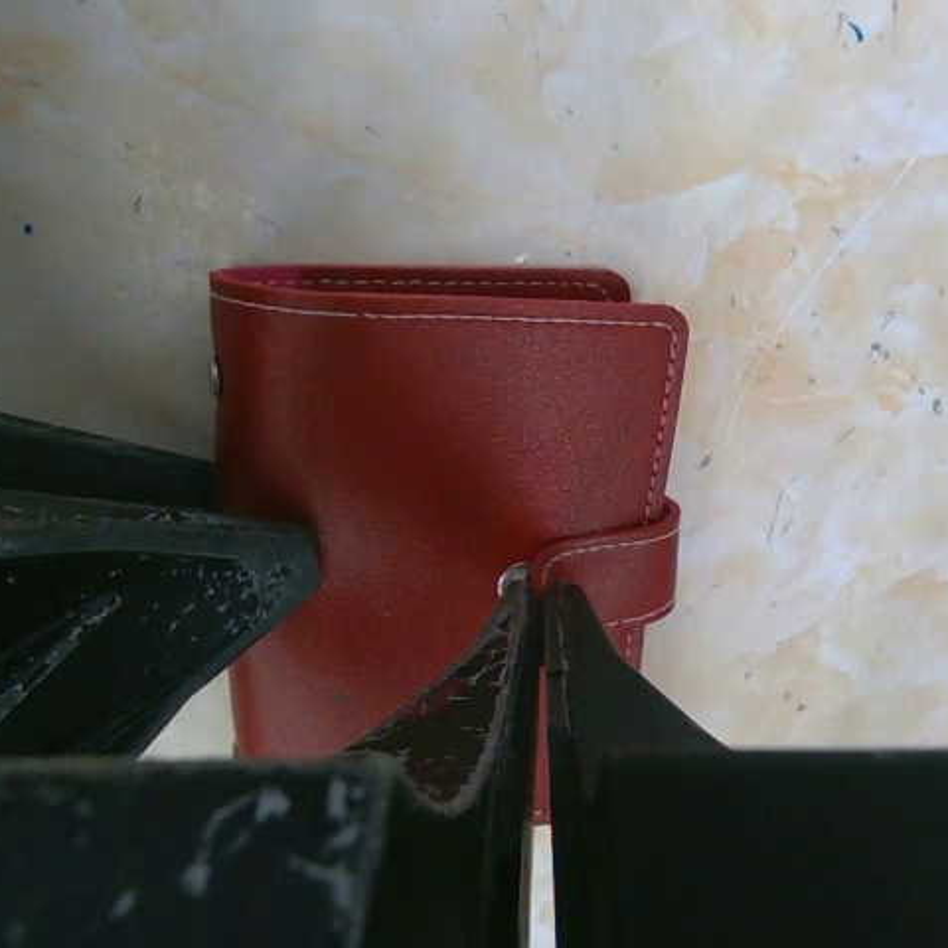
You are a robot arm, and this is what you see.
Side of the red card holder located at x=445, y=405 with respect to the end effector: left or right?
left
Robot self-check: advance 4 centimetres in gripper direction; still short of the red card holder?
no
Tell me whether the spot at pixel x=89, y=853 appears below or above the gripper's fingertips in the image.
below
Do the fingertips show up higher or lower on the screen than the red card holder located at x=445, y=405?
lower
